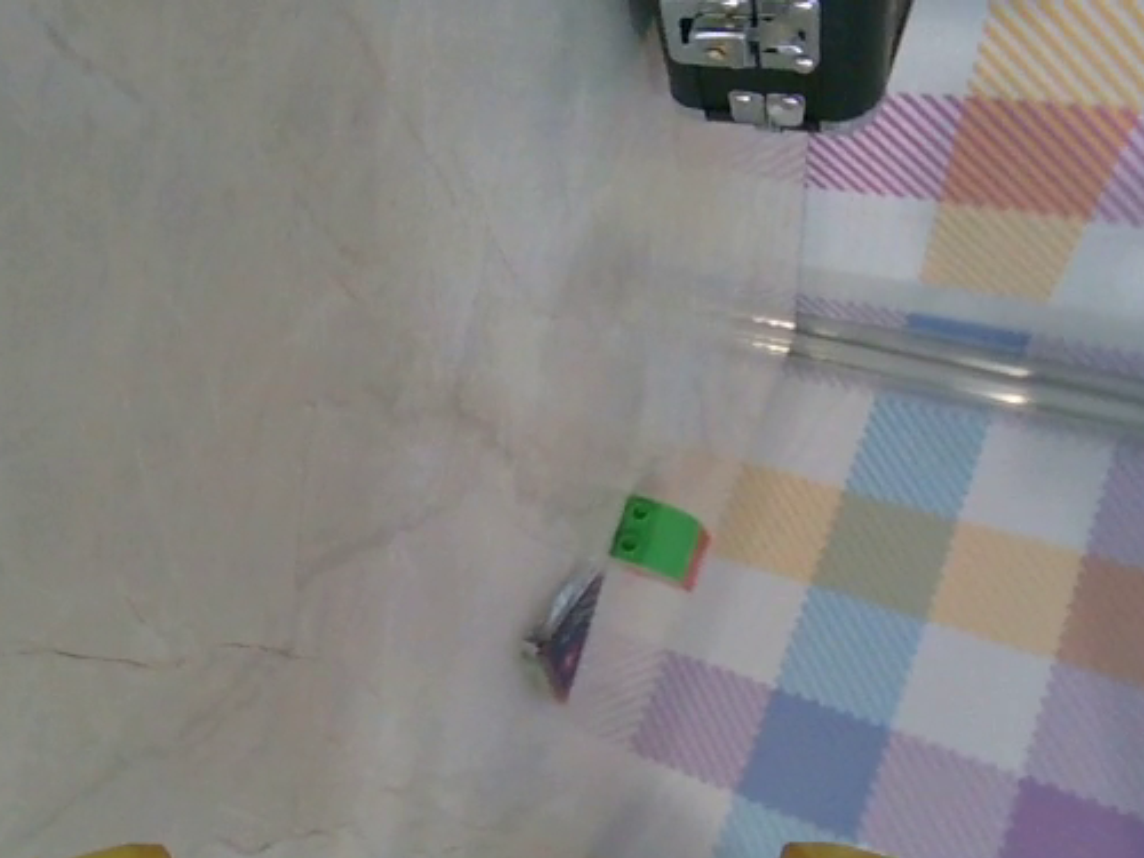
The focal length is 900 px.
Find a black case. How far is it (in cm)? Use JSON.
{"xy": [744, 58], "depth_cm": 24.2}
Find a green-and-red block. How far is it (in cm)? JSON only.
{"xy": [657, 538], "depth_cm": 42.6}
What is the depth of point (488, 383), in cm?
25.5
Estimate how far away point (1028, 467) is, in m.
0.70
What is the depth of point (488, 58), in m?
0.20
